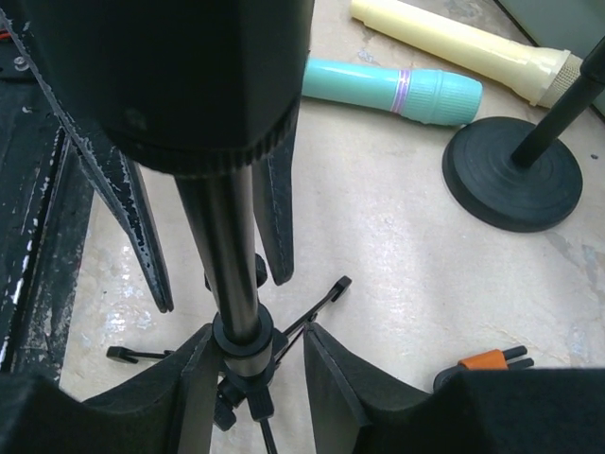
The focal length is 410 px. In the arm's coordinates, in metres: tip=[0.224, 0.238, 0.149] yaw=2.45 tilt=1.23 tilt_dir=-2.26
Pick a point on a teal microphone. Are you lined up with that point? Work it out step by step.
Teal microphone: at (429, 95)
Spot straight below the gripper: (261, 333)
Error right in the picture ≈ 0.142 m
Error up in the picture ≈ 0.225 m
Picture right, in the arm's axes = (cos(yaw), sin(yaw)) = (cos(2.45), sin(2.45)) = (-0.770, 0.638)
Picture up, in the arm's axes = (-sin(yaw), cos(yaw)) = (-0.638, -0.770)
Move = error right × picture right + error up × picture up = 0.142 × (-0.770, 0.638) + 0.225 × (-0.638, -0.770) = (-0.253, -0.083) m
Target = tip + move = (0.224, 0.238) + (-0.253, -0.083) = (-0.029, 0.155) m
Length of the move = √((-0.253)² + (-0.083)²) = 0.266 m
Lined up (within 0.02 m)? 0.266 ≥ 0.02, so no
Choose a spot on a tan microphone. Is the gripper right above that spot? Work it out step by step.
Tan microphone: at (537, 71)
Spot straight below the gripper: (261, 333)
Error right in the picture ≈ 0.243 m
Error up in the picture ≈ 0.255 m
Picture right, in the arm's axes = (cos(yaw), sin(yaw)) = (cos(2.45), sin(2.45)) = (-0.770, 0.638)
Picture up, in the arm's axes = (-sin(yaw), cos(yaw)) = (-0.638, -0.770)
Move = error right × picture right + error up × picture up = 0.243 × (-0.770, 0.638) + 0.255 × (-0.638, -0.770) = (-0.350, -0.041) m
Target = tip + move = (0.224, 0.238) + (-0.350, -0.041) = (-0.126, 0.197) m
Length of the move = √((-0.350)² + (-0.041)²) = 0.352 m
Lined up (within 0.02 m)? 0.352 ≥ 0.02, so no
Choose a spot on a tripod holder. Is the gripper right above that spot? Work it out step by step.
Tripod holder: at (509, 165)
Spot straight below the gripper: (261, 333)
Error right in the picture ≈ 0.202 m
Error up in the picture ≈ 0.164 m
Picture right, in the arm's axes = (cos(yaw), sin(yaw)) = (cos(2.45), sin(2.45)) = (-0.770, 0.638)
Picture up, in the arm's axes = (-sin(yaw), cos(yaw)) = (-0.638, -0.770)
Move = error right × picture right + error up × picture up = 0.202 × (-0.770, 0.638) + 0.164 × (-0.638, -0.770) = (-0.260, 0.003) m
Target = tip + move = (0.224, 0.238) + (-0.260, 0.003) = (-0.036, 0.241) m
Length of the move = √((-0.260)² + 0.003²) = 0.260 m
Lined up (within 0.02 m)? 0.260 ≥ 0.02, so no
